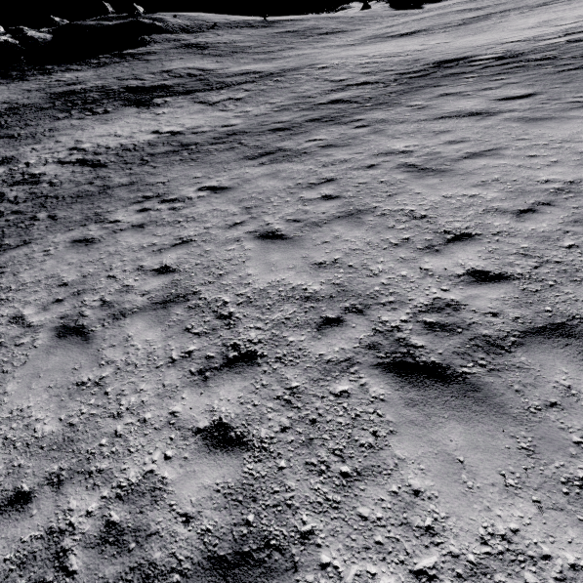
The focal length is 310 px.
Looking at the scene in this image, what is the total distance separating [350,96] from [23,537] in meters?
18.5

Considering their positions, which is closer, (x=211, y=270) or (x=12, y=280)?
(x=211, y=270)

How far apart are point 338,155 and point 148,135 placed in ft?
41.4

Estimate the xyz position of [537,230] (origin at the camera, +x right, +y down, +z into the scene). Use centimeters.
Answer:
(399, -99, 496)

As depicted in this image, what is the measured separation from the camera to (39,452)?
12.9 feet

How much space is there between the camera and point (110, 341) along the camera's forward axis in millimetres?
5224

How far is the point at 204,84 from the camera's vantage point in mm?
26632

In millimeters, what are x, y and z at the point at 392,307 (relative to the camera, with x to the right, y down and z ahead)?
(1435, 216, 4428)

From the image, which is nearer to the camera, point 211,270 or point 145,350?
point 145,350

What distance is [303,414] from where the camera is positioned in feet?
11.6

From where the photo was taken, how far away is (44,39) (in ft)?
150

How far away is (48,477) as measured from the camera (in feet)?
12.0

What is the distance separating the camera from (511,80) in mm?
11927

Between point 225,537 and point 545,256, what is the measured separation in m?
5.35

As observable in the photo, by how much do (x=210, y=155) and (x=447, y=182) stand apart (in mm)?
9299

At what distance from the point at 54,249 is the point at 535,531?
1089 centimetres

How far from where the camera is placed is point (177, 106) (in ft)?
71.2

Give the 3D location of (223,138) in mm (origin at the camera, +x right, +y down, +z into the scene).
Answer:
(-3118, -7043, 14179)

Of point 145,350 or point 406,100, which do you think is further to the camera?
point 406,100

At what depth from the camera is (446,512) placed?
261cm

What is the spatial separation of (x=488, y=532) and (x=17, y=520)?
452 centimetres

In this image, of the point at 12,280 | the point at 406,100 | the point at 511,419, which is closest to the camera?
the point at 511,419

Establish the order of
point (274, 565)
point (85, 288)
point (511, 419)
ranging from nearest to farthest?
1. point (274, 565)
2. point (511, 419)
3. point (85, 288)
